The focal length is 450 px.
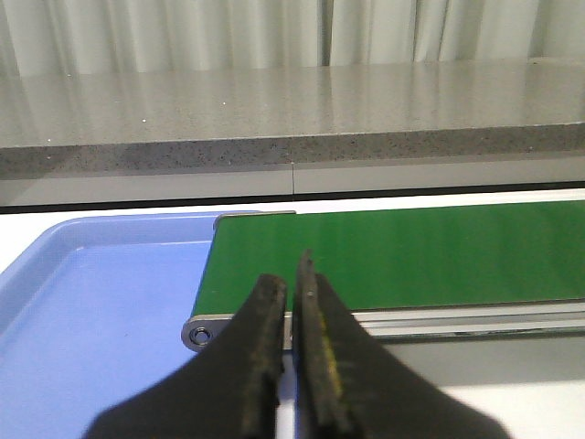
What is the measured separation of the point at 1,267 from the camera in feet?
1.630

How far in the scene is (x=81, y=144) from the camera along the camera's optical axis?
1.938 feet

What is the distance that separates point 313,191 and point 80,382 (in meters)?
0.373

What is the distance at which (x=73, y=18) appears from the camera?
106.5 cm

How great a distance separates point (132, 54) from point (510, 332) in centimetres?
108.0

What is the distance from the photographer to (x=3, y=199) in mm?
627

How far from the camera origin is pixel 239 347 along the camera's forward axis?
0.079 m

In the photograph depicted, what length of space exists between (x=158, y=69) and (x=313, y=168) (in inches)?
27.87

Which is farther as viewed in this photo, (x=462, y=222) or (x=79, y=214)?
(x=79, y=214)

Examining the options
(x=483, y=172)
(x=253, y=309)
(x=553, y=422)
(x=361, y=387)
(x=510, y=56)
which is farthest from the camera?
(x=510, y=56)

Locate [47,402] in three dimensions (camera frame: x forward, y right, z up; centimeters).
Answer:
(32.7, -17.8, -14.8)

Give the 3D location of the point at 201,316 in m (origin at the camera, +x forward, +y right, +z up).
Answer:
(0.303, -0.062, -0.079)

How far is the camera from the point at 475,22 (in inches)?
43.70

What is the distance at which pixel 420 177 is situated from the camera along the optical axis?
2.025 feet

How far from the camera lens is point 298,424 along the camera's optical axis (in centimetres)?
9.1

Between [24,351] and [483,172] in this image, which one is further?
[483,172]

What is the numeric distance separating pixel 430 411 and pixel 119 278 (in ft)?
1.493

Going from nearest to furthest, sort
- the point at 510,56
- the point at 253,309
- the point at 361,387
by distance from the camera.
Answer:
1. the point at 361,387
2. the point at 253,309
3. the point at 510,56

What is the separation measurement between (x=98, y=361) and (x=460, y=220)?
1.093ft

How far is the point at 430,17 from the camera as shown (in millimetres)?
1070

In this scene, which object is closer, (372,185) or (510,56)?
(372,185)

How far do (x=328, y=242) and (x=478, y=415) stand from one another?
12.92 inches

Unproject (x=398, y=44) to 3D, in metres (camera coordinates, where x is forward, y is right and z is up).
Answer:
(1.097, 0.257, 0.377)
